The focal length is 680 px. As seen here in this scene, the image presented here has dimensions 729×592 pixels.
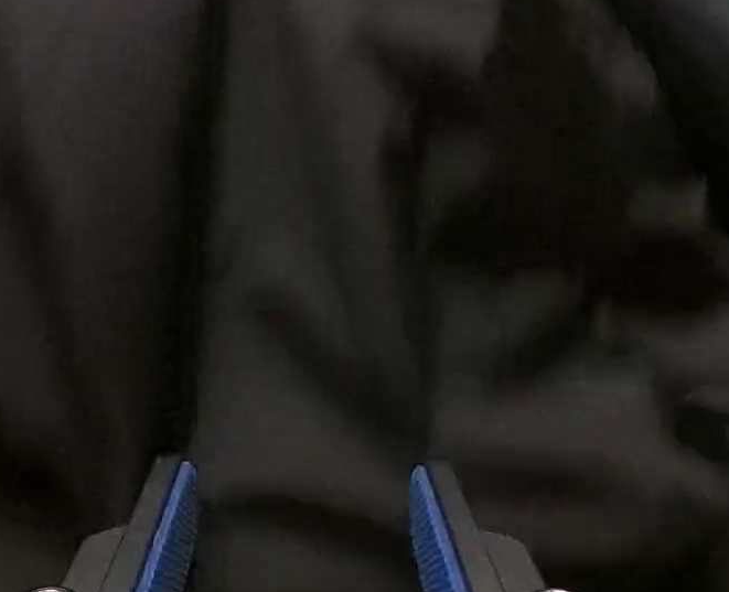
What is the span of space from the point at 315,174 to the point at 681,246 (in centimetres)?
10.7

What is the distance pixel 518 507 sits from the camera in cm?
14.9

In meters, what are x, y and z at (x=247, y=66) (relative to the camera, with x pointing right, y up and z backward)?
(-0.026, 0.053, -0.149)

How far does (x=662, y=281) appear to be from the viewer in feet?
0.591

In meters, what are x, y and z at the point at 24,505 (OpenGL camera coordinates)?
(-0.073, -0.046, -0.130)

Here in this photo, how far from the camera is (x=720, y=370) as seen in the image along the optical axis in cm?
16.8

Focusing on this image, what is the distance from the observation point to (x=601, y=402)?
0.162 meters

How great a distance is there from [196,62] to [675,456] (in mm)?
147

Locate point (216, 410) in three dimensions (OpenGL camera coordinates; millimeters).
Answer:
(-30, -23, -135)

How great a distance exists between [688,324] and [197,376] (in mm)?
134

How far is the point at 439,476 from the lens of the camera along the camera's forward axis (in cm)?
10.9

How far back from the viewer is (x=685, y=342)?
0.175 meters

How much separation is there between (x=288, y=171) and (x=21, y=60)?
6.4cm

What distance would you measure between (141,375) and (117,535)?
45 mm

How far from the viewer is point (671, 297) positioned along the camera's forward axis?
181 mm

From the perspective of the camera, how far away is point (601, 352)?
173 millimetres

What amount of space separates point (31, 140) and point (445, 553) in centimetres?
10.7

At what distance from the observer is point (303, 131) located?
0.488ft
